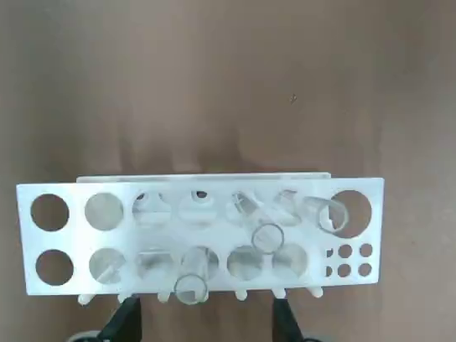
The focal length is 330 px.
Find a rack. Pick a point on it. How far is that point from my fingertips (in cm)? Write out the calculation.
Where the fingertips would meet: pixel (208, 311), depth ≈ 15.6 cm
Rack: pixel (198, 235), depth ≈ 19.4 cm
Ahead = object depth − fingertip depth = 19.4 − 15.6 = 3.8 cm
Right of the fingertips ≈ -0.8 cm
Down from the fingertips ≈ -3.3 cm
Distance = √(ahead² + right² + down²) = √(3.8² + (-0.8)² + (-3.3)²) = 5.1 cm
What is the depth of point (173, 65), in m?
0.272
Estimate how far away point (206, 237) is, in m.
0.195
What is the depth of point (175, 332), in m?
0.305
